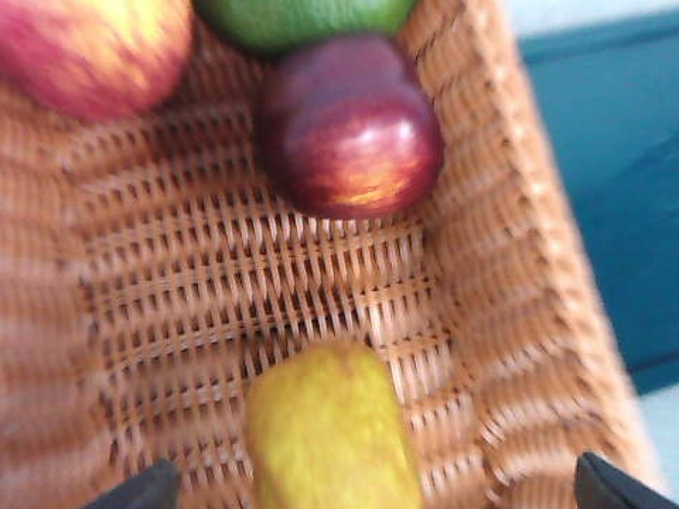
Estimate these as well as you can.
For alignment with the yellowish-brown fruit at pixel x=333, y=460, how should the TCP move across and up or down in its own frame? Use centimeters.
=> left 1.4 centimeters, down 3.3 centimeters
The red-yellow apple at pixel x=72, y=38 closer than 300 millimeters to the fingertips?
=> yes
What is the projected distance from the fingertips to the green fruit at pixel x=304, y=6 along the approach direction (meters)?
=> 0.138 meters
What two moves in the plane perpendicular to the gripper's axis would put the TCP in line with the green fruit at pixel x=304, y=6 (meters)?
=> left 0.026 meters, up 0.094 meters
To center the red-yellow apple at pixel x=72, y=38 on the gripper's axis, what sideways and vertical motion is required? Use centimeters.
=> left 9.3 centimeters, up 8.2 centimeters
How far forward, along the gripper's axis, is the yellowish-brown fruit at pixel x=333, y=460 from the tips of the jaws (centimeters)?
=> 5.6 centimeters
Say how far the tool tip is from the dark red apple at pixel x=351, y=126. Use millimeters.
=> 121 millimeters
